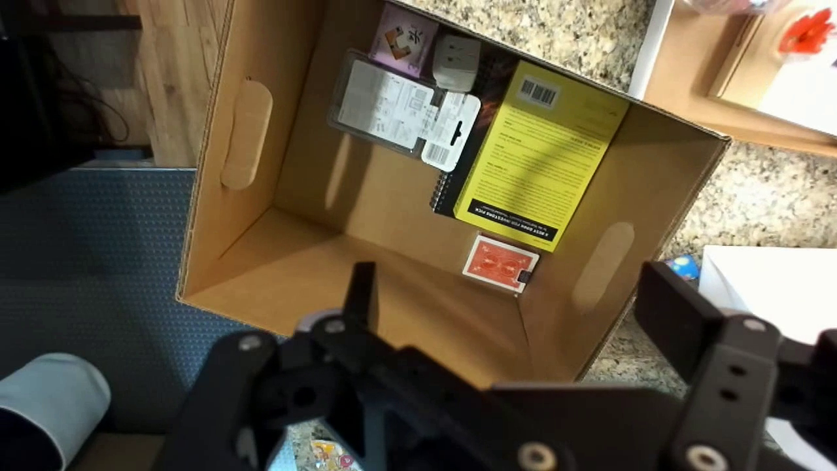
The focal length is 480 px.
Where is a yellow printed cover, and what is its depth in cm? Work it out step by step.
Location: (556, 123)
Opposite edges: (487, 134), (589, 180)
Span in pixels = sqrt((589 - 487)^2 + (180 - 134)^2) = 112 px
Physical span ≈ 13.9 cm
Distance from the camera = focal length * physical span / span in pixels = 480 * 13.9 / 112 = 59.6 cm
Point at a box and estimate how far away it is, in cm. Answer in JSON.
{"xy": [329, 211], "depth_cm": 66.6}
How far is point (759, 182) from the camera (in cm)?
62.5
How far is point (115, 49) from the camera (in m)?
1.330
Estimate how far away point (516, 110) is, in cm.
56.4
